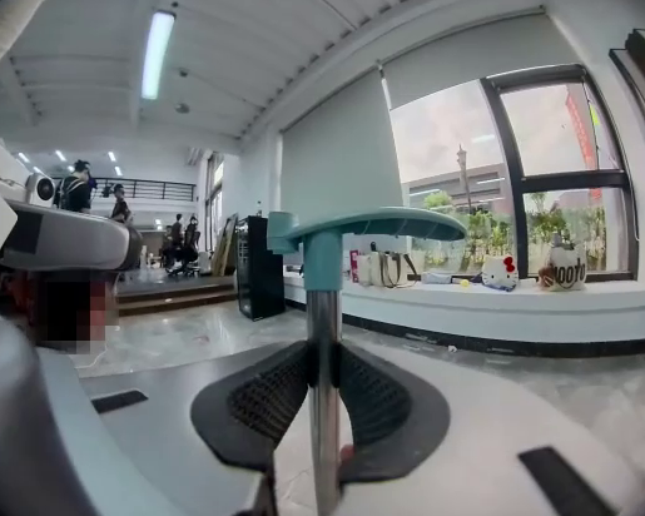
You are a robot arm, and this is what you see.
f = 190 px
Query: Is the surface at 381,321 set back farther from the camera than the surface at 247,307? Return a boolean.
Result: false
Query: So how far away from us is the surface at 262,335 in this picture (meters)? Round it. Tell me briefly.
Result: Looks like 1.5 meters.
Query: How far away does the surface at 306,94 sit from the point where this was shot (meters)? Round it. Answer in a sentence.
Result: The depth is 2.0 meters.
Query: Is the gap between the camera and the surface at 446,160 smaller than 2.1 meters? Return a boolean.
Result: true
